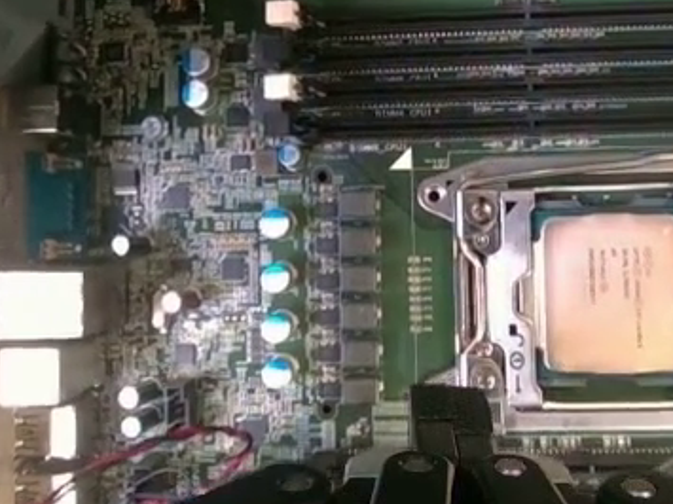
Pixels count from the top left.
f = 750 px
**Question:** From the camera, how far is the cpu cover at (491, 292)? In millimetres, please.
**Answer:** 204 mm.

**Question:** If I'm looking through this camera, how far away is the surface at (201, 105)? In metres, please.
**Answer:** Approximately 0.212 m.

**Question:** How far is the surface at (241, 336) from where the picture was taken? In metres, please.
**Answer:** 0.219 m.

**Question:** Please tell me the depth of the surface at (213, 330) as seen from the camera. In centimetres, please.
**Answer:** Depth: 22.1 cm.

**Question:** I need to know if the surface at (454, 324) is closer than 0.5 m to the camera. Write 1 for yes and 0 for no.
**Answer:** 1

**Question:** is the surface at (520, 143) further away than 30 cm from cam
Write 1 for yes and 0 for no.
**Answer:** 0

